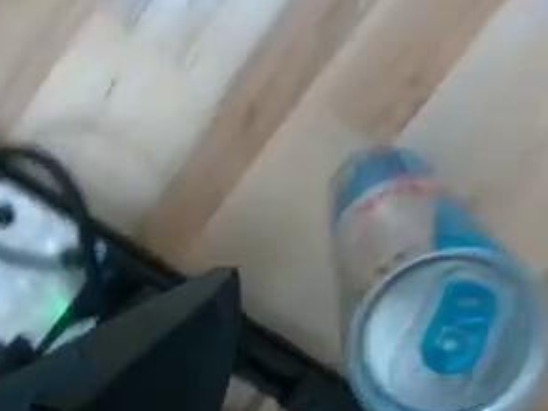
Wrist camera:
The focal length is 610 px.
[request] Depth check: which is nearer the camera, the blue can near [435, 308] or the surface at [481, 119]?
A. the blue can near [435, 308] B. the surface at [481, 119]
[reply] A. the blue can near [435, 308]
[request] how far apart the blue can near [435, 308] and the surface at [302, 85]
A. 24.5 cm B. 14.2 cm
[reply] B. 14.2 cm
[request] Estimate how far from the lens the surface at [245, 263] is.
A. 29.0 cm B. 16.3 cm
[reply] A. 29.0 cm
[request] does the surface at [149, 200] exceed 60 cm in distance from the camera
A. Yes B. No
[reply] B. No
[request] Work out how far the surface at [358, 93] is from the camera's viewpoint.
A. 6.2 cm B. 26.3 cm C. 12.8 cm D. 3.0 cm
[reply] B. 26.3 cm
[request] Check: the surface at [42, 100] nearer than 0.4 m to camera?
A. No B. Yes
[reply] B. Yes
